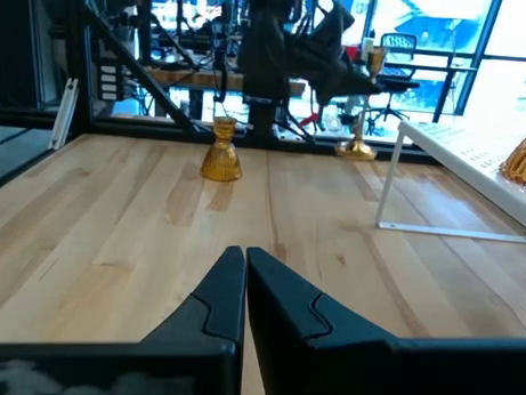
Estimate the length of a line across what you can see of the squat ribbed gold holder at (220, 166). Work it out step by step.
True size: about 9.7 cm
Edge pixels: (220, 118), (220, 180)
Size in pixels = 180 - 118 = 62 px
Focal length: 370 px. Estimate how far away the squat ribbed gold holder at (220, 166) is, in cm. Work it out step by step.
Distance = focal length * true size / size in pixels = 370 * 9.7 / 62 = 57.9 cm
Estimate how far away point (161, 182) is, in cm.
56.3
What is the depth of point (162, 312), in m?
0.32
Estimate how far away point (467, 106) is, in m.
3.27
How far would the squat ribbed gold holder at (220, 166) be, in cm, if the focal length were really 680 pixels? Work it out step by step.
Distance = focal length * true size / size in pixels = 680 * 9.7 / 62 = 106.4 cm
